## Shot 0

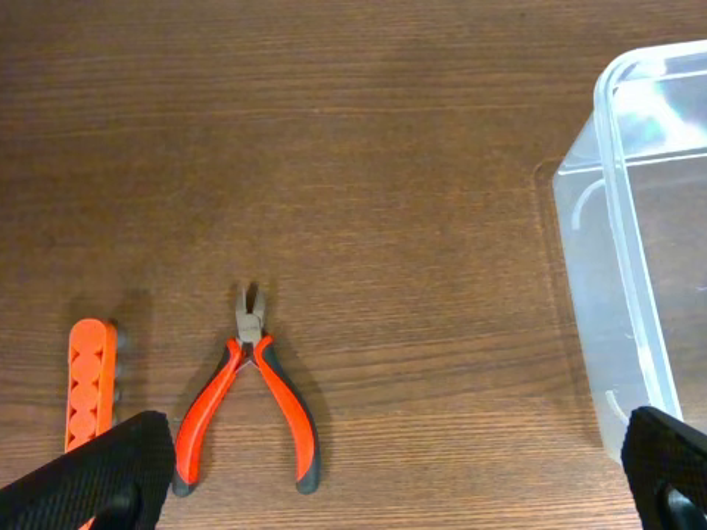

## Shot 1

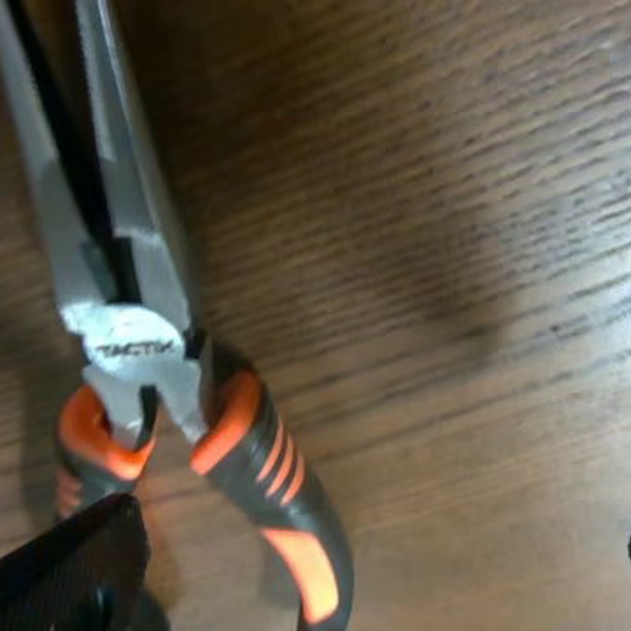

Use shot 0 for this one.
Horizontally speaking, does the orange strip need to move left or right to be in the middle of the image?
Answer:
right
